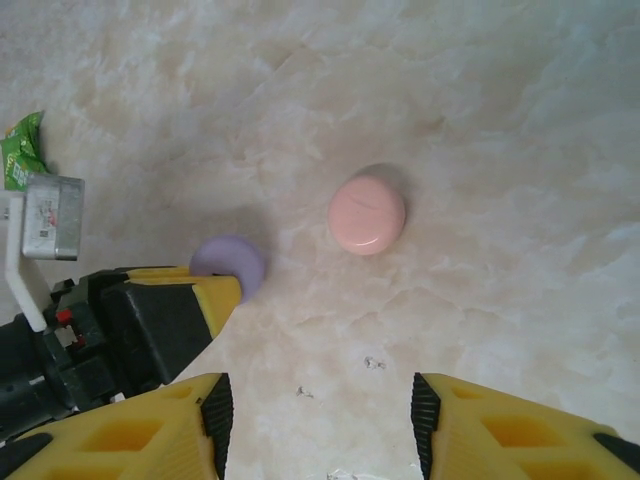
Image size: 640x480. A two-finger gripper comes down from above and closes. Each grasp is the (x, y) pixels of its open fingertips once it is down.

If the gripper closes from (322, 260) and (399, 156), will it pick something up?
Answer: Yes

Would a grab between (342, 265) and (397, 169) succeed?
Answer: Yes

